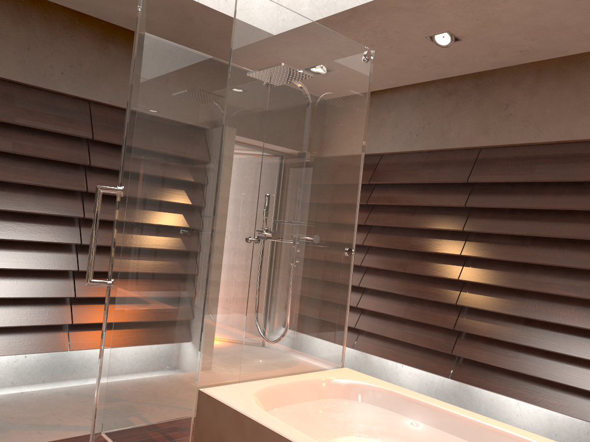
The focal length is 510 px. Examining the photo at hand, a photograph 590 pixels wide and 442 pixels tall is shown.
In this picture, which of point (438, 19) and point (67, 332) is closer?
point (438, 19)

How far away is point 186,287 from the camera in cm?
306

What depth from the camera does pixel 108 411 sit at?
278 centimetres

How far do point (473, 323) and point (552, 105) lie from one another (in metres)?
1.67

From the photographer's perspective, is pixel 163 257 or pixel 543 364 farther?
pixel 543 364

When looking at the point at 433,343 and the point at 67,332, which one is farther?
the point at 433,343

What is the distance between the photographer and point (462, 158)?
411 cm

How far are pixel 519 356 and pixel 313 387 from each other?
1895 millimetres

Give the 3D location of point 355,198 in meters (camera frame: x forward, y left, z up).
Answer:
(2.71, -0.32, 0.12)

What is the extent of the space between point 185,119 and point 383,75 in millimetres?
1800

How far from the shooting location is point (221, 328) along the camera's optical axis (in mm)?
2176

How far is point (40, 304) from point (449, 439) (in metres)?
2.82

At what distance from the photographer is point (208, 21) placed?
332cm

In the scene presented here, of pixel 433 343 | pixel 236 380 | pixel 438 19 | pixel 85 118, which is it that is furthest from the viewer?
pixel 433 343

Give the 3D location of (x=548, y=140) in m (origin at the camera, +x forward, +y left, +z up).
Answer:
(3.59, -1.78, 0.56)

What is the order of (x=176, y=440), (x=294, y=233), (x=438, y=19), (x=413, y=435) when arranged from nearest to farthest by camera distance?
(x=413, y=435), (x=294, y=233), (x=176, y=440), (x=438, y=19)

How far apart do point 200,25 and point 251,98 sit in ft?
4.84

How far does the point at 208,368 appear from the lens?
7.04 feet

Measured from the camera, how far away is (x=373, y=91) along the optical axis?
450 cm

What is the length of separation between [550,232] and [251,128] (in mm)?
2323

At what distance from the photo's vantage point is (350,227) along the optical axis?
269 centimetres

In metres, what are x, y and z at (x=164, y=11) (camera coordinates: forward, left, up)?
(3.24, 0.83, 1.33)

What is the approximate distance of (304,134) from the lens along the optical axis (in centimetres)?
244
